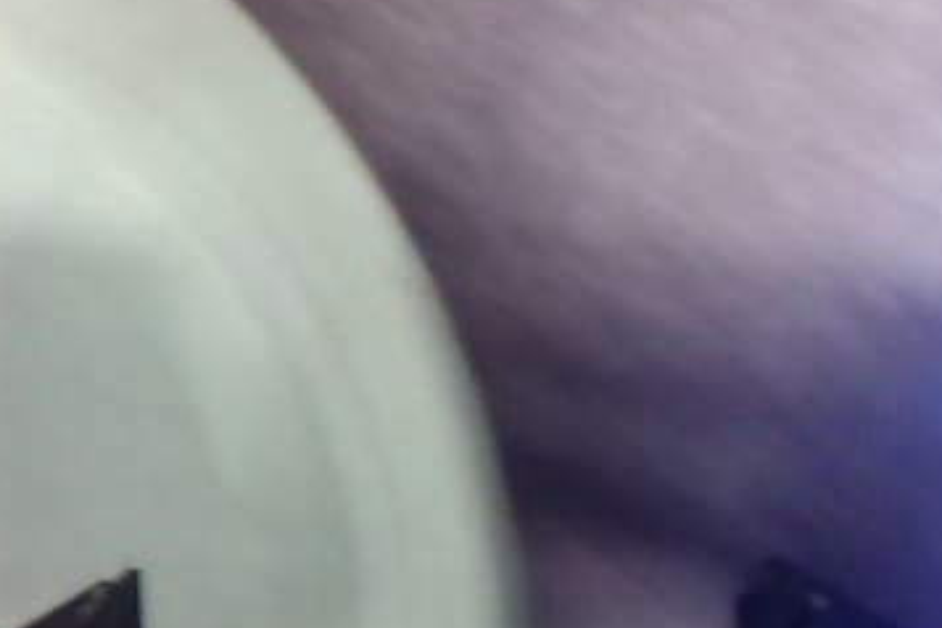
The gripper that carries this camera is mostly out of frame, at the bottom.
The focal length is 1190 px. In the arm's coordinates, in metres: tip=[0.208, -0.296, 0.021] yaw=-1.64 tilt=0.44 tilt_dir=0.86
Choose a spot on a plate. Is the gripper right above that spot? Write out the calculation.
Plate: at (6, 294)
Going straight down, the gripper lands at: (491, 573)
Offset right in the picture: about -0.064 m
Offset up in the picture: about 0.034 m
Picture right, in the arm's axes = (cos(yaw), sin(yaw)) = (cos(-1.64), sin(-1.64)) = (-0.069, -0.998)
Picture up, in the arm's axes = (-sin(yaw), cos(yaw)) = (0.998, -0.069)
Move = offset right * picture right + offset up * picture up = -0.064 * (-0.069, -0.998) + 0.034 * (0.998, -0.069) = (0.038, 0.062) m
Target = tip + move = (0.208, -0.296) + (0.038, 0.062) = (0.246, -0.234) m
Length of the move = sqrt(0.038^2 + 0.062^2) = 0.073 m
Lined up (within 0.02 m)? 0.073 >= 0.02, so no
